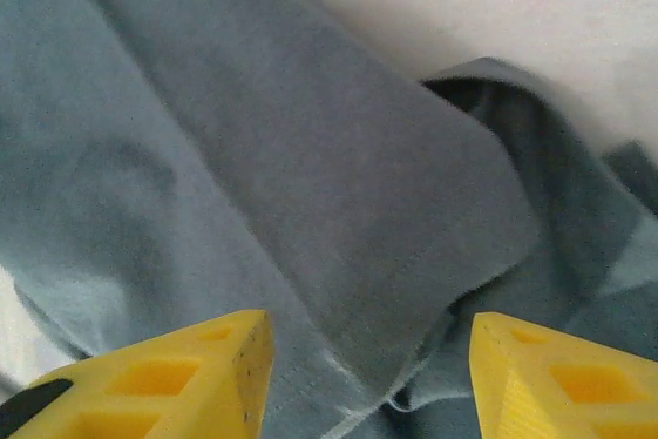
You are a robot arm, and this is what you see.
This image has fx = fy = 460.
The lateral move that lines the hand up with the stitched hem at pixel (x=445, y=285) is 2.0 centimetres right.
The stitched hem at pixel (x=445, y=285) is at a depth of 12.7 centimetres.
